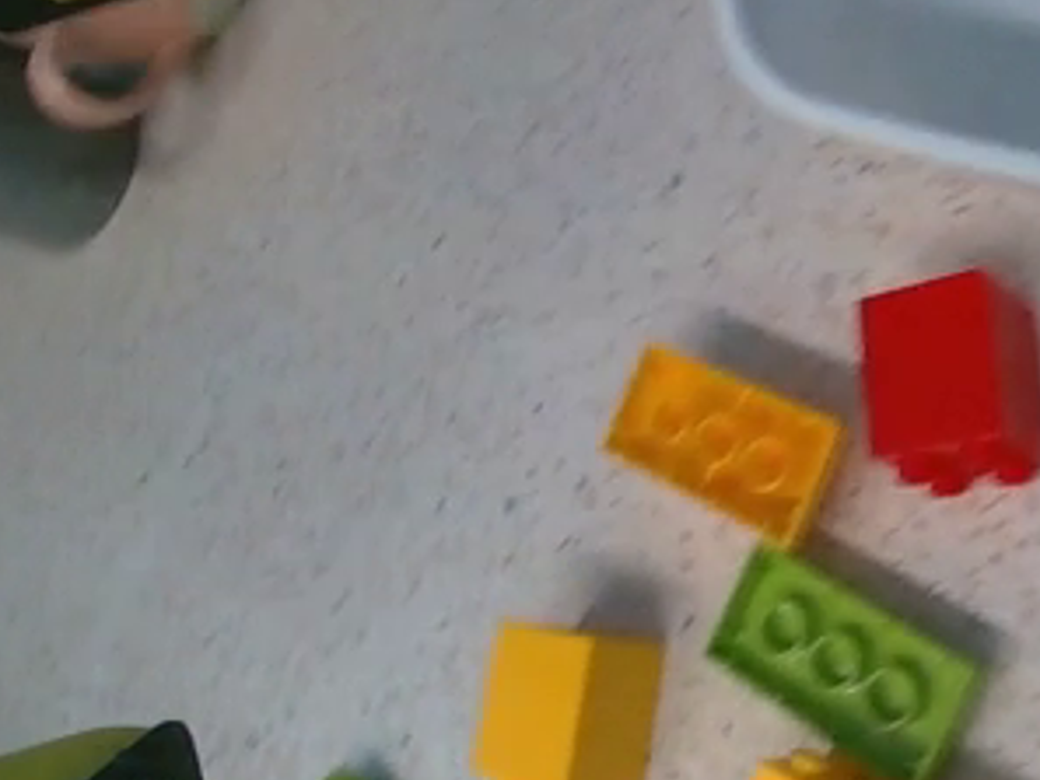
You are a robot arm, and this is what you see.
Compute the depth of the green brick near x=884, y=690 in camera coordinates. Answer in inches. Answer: Somewhere near 12 in.
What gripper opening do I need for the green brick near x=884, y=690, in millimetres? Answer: 31 mm or so.
